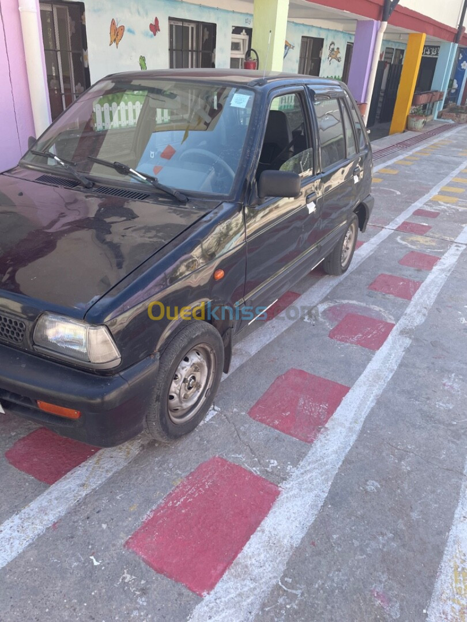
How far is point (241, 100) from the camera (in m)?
3.189
